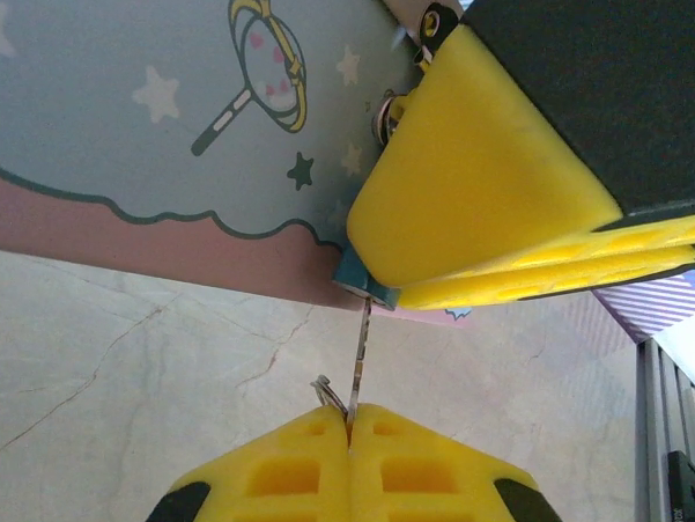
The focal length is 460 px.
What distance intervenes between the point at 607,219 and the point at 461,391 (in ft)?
0.776

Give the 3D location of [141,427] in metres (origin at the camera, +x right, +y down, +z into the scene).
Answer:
(-0.071, 0.057, 0.155)

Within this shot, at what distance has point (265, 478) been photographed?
0.234 feet

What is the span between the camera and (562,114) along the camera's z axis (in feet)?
0.207

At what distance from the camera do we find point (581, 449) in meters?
0.322

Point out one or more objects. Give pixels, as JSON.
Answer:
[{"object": "key", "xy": [361, 352]}, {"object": "tiny teal padlock", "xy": [364, 287]}, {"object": "pale blue cartoon tin box", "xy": [157, 110]}]

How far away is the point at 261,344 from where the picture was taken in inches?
8.12

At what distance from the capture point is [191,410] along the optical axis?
0.169 m

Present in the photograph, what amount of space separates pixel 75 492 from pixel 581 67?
0.165 metres

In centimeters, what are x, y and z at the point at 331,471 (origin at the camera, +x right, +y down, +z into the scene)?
(-0.2, 3.1, 6.6)

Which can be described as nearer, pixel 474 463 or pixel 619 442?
pixel 474 463

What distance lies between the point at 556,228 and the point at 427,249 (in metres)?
0.023

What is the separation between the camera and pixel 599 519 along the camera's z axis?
287mm

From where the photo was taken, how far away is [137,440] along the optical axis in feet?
0.497

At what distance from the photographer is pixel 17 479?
0.127m

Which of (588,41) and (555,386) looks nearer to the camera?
(588,41)

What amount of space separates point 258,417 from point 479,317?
21.0 cm
